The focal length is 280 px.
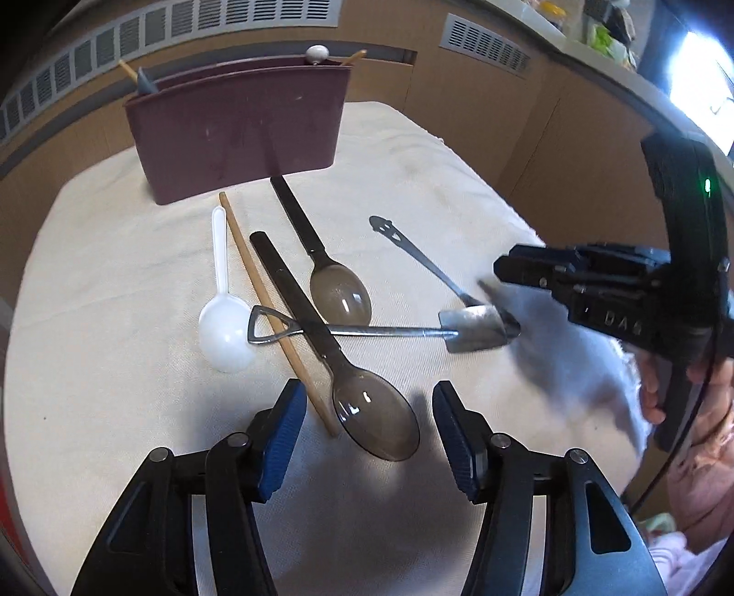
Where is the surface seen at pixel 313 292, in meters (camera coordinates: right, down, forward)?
(-0.033, -0.010, 0.165)

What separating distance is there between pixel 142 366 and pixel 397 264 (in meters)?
0.17

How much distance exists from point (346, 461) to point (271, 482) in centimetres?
5.6

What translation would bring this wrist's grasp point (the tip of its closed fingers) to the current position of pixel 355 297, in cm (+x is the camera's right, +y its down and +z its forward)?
(-0.7, -4.2, 3.8)

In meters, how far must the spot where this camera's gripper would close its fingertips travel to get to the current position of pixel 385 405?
0.01

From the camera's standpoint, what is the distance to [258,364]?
0.14 meters

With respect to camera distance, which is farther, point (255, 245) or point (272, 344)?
point (255, 245)

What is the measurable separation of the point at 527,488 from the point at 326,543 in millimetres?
93

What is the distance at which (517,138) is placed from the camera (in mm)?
597

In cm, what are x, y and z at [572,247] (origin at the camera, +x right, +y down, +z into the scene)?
(14.4, -4.4, 15.7)

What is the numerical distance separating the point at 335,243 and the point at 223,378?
0.374 ft

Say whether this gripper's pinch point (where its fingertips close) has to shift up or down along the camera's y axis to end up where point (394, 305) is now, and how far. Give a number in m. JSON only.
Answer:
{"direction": "up", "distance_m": 0.038}

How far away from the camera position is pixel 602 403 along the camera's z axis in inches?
5.98

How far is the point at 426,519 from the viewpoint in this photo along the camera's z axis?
106 millimetres

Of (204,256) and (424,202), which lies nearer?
(204,256)

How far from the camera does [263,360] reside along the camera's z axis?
138 millimetres

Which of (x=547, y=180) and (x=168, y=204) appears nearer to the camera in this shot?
(x=168, y=204)

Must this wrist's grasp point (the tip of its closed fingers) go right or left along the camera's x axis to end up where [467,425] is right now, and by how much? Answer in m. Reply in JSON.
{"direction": "right", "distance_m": 0.033}

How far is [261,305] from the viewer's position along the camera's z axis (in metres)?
0.15

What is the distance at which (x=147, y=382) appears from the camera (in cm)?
11.7

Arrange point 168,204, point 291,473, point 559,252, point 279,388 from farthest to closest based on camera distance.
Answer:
point 168,204
point 559,252
point 279,388
point 291,473

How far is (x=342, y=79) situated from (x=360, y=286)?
171 mm

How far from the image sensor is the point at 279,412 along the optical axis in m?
0.09

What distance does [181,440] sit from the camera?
106 millimetres

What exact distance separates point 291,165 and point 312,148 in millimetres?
24

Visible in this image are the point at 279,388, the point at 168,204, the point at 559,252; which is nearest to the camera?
the point at 279,388

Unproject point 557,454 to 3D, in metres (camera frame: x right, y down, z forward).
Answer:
(0.119, 0.090, 0.130)
